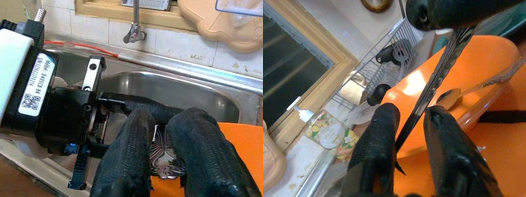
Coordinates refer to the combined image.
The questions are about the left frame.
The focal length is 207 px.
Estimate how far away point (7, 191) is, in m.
0.219
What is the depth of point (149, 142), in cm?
7.5
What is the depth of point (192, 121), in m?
0.081
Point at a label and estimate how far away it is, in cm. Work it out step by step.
Location: (35, 84)
Edge pixels: (27, 114), (47, 56)
Span in the image = sqrt((47 - 27)^2 + (114 - 56)^2) = 61 px
True span ≈ 3.1 cm
Distance from the camera = focal length * true span / span in the image = 207 * 3.1 / 61 = 10.5 cm
